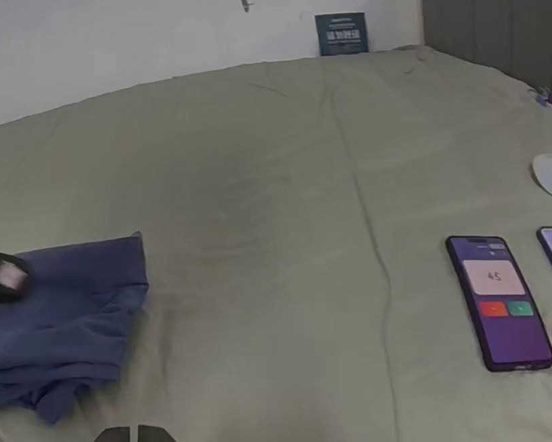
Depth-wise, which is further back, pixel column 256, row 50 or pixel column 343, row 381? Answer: Pixel column 256, row 50
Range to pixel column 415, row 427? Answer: 0.260 m
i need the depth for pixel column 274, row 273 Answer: 0.387 m
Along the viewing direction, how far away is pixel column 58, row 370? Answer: 0.248 m
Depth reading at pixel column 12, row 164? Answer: 0.697 m
